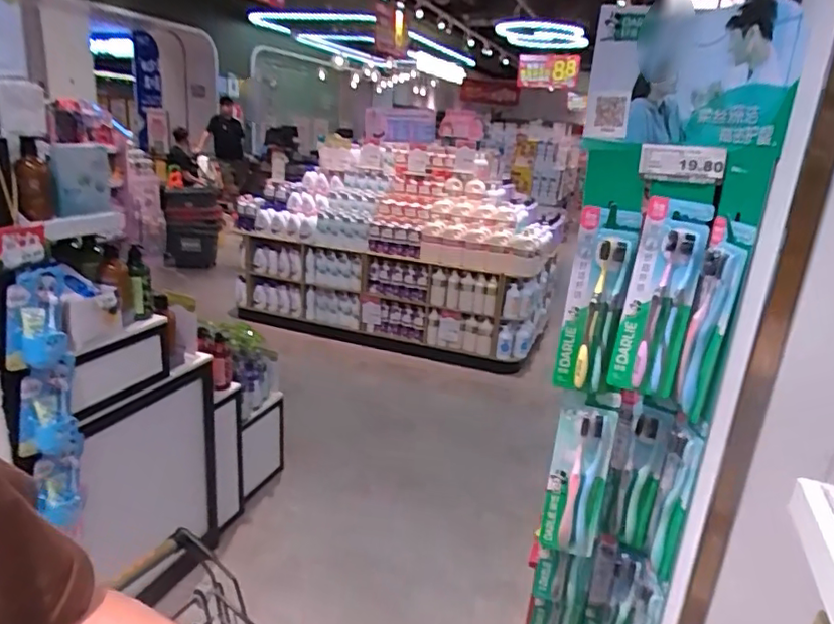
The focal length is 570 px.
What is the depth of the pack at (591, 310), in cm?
70.7
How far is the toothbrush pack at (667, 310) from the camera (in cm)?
67.4
